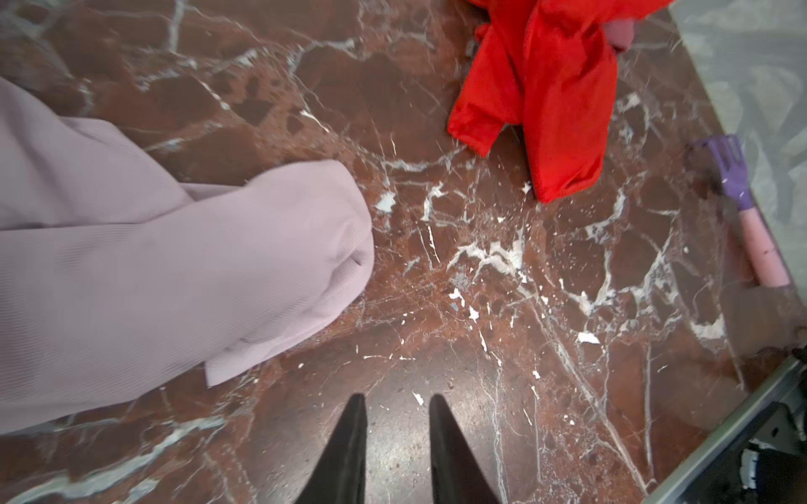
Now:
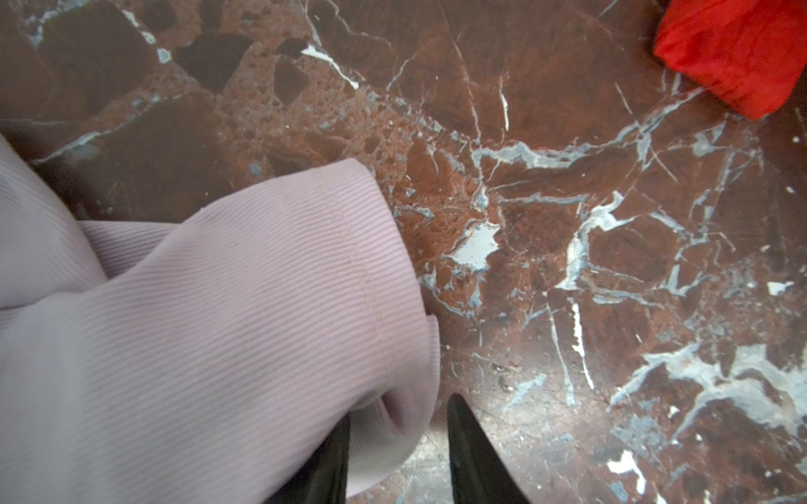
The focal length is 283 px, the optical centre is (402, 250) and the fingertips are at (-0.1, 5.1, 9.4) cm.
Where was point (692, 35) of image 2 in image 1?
[458, 125]
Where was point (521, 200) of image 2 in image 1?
[403, 183]
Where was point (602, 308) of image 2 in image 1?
[440, 228]
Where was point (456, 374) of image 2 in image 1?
[381, 259]
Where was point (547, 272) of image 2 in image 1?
[416, 213]
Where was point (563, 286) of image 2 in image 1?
[423, 219]
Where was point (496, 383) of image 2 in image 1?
[399, 262]
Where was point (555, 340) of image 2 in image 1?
[422, 242]
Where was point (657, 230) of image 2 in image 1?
[457, 197]
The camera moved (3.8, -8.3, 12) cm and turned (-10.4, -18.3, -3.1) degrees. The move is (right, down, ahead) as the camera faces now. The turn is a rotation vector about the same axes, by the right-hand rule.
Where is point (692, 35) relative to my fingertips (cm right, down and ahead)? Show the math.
In image 1: (458, 125)
Lens distortion: small
Without the rotation = (458, 125) rotated by (10.4, 18.3, 3.1) degrees = (586, 40)
Shift in x = 586 - 692 = -106 px
Pixels from centre = 586 - 402 = 184 px
Depth = (focal length × move right - pixels from centre × move ahead) / shift = (283 × 3.8 - 184 × 12) / (-106) = (1075.4 - 2208) / (-106) = -1132.6 / (-106) = 10.7 cm
Right of the camera ≈ 11.0 cm
Down from the camera ≈ -7.6 cm
Offset = (right, down, depth) - fingertips = (11.0, -7.6, 10.7) - (-0.1, 5.1, 9.4) = (11.1, -12.7, 1.3) cm
Between the fingers? no
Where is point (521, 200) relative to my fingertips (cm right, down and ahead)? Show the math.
In image 1: (403, 183)
Lens distortion: small, but non-square pixels can throw off triangulation
Estimated depth ≈ 11.4 cm
Right of the camera = (x - centre x) × depth / focal length = (521 - 402) × 11.4 / 283 = 4.8 cm
Down from the camera = (y - centre y) × depth / focal length = (200 - 250) × 11.4 / 283 = -2.0 cm
Offset = (right, down, depth) - fingertips = (4.8, -2.0, 11.4) - (-0.1, 5.1, 9.4) = (4.9, -7.1, 2.0) cm
Between the fingers? no
